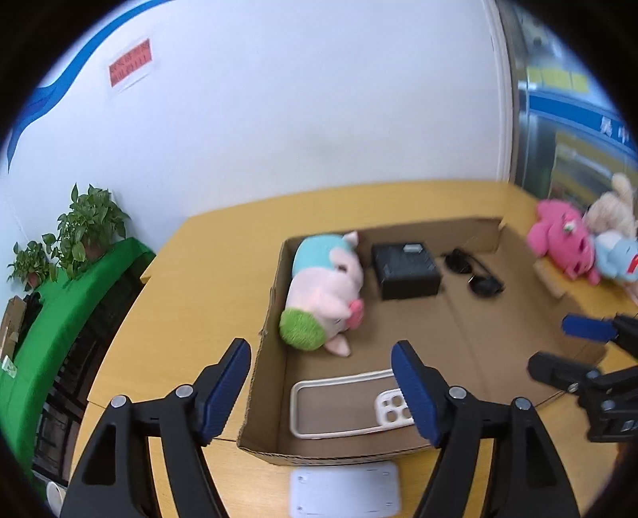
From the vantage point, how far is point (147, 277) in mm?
568

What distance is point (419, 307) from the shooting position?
0.356 m

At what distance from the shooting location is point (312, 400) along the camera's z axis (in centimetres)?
26.7

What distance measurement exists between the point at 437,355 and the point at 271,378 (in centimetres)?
21.3

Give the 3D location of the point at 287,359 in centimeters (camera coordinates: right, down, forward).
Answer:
(-4.6, 11.4, 31.9)

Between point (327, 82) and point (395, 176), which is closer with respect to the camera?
point (327, 82)

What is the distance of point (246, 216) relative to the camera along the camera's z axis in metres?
0.753

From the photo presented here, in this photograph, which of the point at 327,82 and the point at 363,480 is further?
the point at 327,82

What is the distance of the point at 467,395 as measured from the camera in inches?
2.70

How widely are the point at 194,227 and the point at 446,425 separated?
89.4 cm

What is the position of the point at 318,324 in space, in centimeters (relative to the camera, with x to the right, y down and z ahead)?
(-0.3, 5.6, 28.1)

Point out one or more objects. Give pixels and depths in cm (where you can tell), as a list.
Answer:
- pink plush [558,239]
- pig plush [325,295]: 28.3 cm
- black box [405,271]: 36.0 cm
- white phone case [343,403]: 26.0 cm
- blue plush [616,255]
- beige plush [610,211]

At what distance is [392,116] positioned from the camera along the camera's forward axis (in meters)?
0.670

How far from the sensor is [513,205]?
0.599 m

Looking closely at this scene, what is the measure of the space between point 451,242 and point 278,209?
52.5cm

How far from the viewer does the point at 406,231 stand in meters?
0.415

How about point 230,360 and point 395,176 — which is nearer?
point 230,360

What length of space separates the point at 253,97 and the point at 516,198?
0.970m
